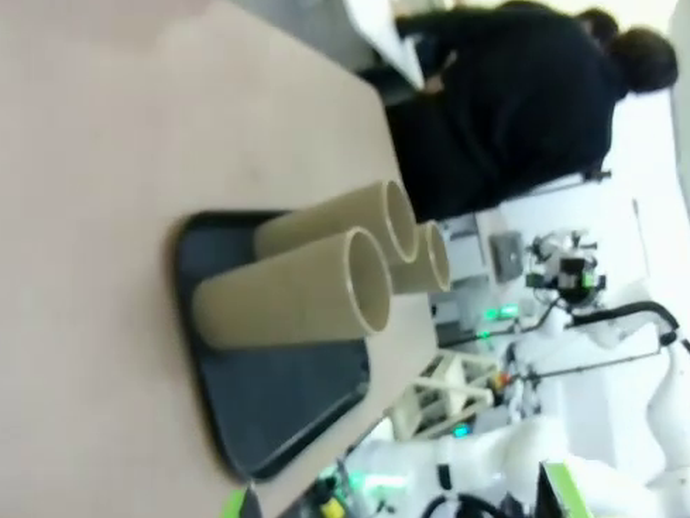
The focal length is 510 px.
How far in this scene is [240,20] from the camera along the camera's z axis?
2.014 ft

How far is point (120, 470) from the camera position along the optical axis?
32.8 cm

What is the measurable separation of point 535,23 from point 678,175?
2.987 metres

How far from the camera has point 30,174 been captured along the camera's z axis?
1.016 feet

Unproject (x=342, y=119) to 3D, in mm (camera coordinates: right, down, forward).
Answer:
(-6, -240, 861)

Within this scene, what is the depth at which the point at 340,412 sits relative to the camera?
630 millimetres

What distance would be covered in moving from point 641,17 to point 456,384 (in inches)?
129.07

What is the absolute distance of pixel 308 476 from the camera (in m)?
0.546

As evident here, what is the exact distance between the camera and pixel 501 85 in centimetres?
118.2

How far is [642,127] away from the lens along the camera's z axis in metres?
3.224

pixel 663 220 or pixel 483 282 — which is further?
pixel 663 220

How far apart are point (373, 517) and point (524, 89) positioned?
103.6 centimetres

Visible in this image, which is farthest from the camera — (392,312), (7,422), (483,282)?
(483,282)

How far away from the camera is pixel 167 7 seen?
1.565 ft

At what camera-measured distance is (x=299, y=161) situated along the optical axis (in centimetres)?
68.7

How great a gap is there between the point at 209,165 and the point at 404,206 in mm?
210

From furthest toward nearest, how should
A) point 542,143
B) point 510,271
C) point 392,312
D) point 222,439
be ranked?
1. point 510,271
2. point 542,143
3. point 392,312
4. point 222,439

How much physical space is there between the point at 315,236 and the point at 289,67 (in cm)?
33.5

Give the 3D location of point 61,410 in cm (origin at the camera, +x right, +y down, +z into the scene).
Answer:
(-19.1, 9.7, 29.6)

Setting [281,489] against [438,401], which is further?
[438,401]

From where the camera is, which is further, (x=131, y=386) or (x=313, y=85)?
(x=313, y=85)

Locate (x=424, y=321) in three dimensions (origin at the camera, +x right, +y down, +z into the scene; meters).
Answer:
(0.164, 0.128, 1.052)

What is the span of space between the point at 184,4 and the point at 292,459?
1.669ft
